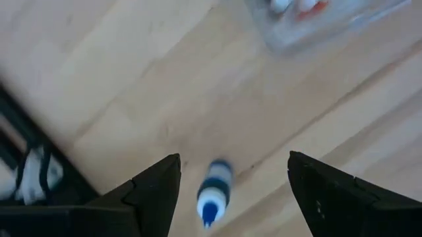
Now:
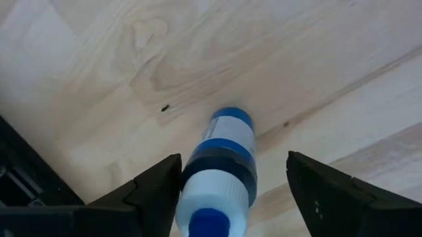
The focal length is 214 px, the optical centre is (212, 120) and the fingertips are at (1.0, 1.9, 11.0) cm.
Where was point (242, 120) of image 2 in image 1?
[226, 166]
